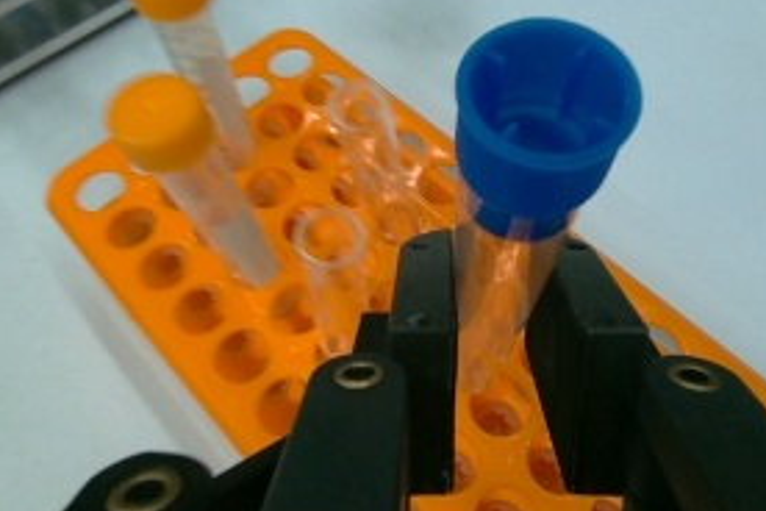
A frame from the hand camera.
Between the blue cap near x=545, y=84 and the orange plastic rack near x=231, y=334, the nearer to the camera turns out to be the blue cap.
